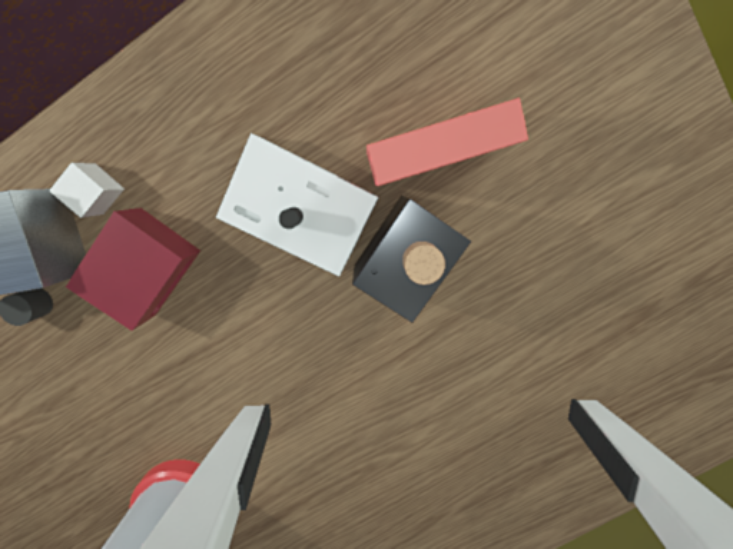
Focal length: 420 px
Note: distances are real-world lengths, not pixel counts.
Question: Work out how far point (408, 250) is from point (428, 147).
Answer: approx. 71 mm

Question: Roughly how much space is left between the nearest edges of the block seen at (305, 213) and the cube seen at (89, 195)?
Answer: approx. 89 mm

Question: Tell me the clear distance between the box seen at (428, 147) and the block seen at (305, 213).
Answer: approx. 8 mm

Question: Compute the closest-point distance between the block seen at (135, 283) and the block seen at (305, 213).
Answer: approx. 40 mm

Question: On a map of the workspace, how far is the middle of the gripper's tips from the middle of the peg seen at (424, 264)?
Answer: approx. 26 mm

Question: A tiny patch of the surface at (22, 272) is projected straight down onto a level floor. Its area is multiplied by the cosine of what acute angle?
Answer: approx. 0 degrees

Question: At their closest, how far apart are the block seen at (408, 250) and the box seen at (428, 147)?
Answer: approx. 15 mm

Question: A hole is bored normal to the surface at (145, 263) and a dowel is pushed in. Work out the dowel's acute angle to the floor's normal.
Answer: approx. 0 degrees

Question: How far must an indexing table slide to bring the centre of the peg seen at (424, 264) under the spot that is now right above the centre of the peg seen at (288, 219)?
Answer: approx. 100 mm

